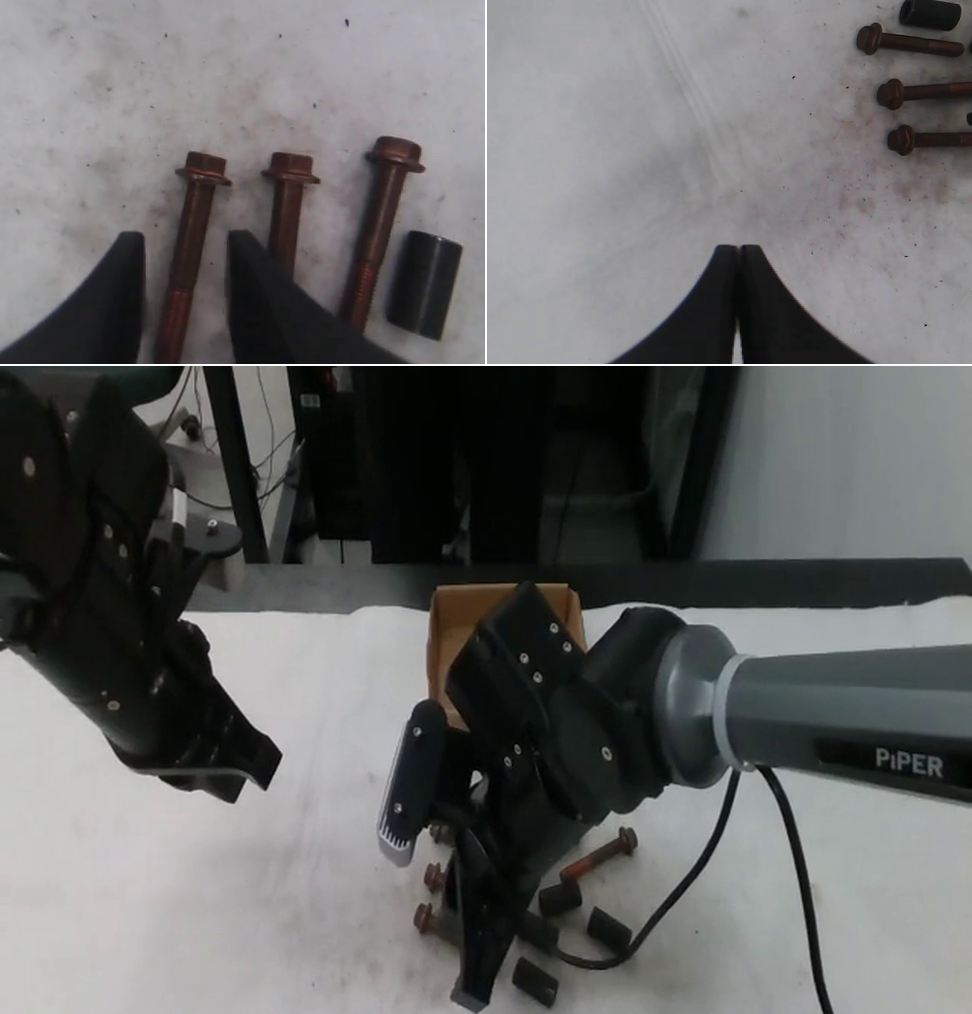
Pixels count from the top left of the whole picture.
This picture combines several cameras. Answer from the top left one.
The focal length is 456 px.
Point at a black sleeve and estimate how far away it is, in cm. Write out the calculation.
Position in the image: (425, 284)
Edges: (411, 331), (435, 235)
Span in pixels = sqrt((435 - 411)^2 + (331 - 235)^2) = 99 px
Actual span ≈ 3.3 cm
Distance from the camera = focal length * actual span / span in pixels = 456 * 3.3 / 99 = 15.2 cm
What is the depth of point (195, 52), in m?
0.17
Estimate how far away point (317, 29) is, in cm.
17.8
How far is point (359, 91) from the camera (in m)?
0.18
